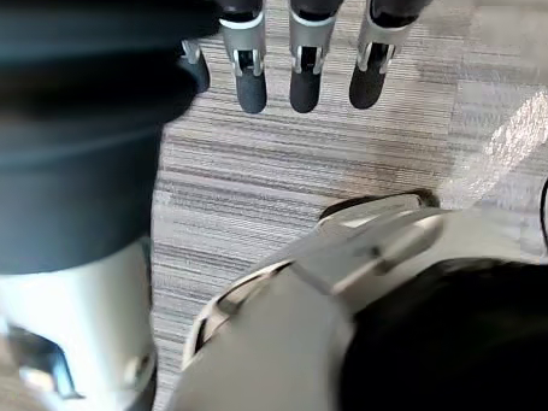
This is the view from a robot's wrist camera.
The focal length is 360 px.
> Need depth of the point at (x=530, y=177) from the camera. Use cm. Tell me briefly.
Relative to the camera, the point at (x=530, y=177) sits at a depth of 55.0 centimetres.
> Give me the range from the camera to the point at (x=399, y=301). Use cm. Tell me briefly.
The range from the camera to the point at (x=399, y=301) is 13.1 centimetres.
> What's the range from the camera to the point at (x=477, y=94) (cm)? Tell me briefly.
The camera is separated from the point at (x=477, y=94) by 56.0 centimetres.
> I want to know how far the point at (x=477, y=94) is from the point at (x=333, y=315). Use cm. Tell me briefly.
The point at (x=333, y=315) lies at a distance from the point at (x=477, y=94) of about 56.3 centimetres.
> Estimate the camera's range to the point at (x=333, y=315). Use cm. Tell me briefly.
Relative to the camera, the point at (x=333, y=315) sits at a depth of 13.3 centimetres.
